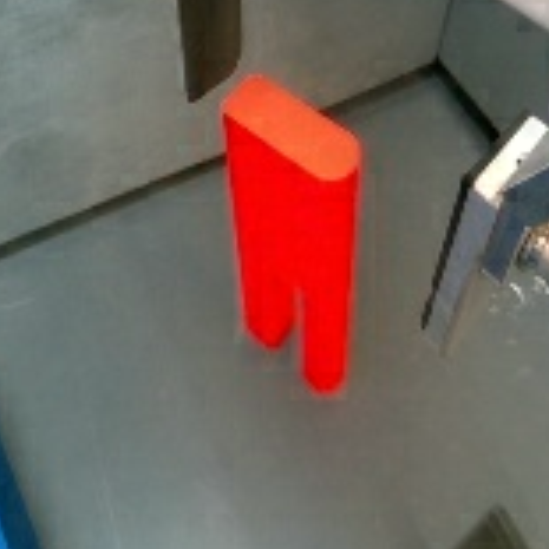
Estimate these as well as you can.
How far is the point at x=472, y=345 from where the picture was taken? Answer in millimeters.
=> 262mm from the camera.
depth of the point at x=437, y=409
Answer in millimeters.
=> Around 247mm.
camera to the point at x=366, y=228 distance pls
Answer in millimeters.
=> Depth: 302mm.
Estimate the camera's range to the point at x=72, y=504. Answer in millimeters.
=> Maybe 233mm.
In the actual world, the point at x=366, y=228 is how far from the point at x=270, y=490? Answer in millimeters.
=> Roughly 123mm.
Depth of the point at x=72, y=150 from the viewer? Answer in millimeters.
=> 303mm or so.
